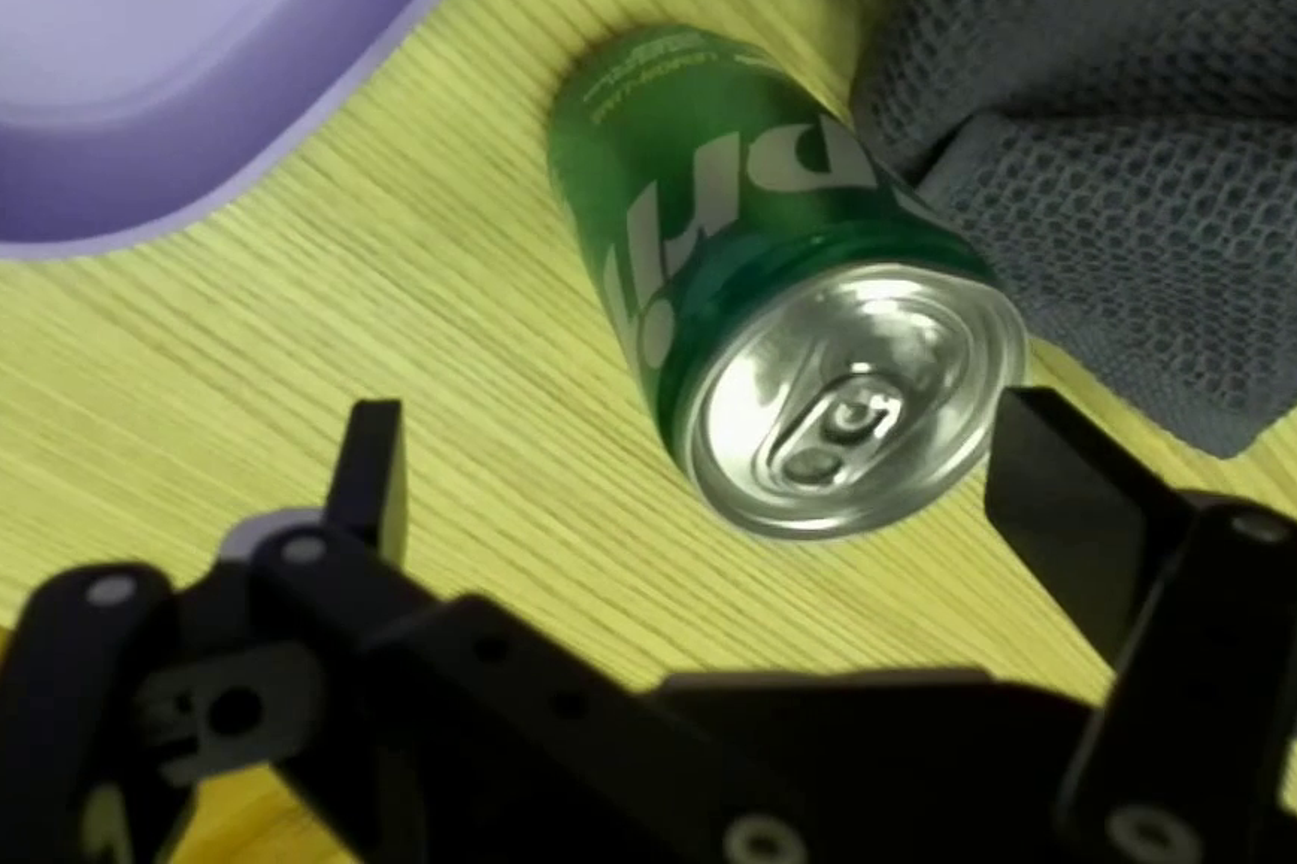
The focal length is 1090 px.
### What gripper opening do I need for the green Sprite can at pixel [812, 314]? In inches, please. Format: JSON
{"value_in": 2.2}

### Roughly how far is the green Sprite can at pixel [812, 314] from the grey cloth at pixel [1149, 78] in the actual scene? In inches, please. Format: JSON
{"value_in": 5.5}

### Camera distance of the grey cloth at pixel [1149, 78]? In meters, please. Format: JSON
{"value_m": 0.245}

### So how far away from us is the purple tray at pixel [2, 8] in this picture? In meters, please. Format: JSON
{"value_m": 0.217}

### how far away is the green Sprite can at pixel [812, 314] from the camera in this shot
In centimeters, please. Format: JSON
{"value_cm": 16.4}

